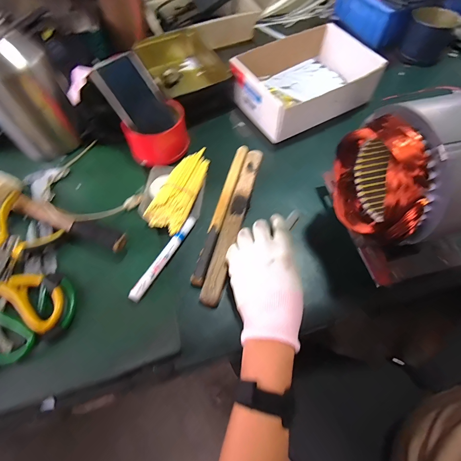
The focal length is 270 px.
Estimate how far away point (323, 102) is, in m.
0.507
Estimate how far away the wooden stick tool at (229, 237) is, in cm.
42.7
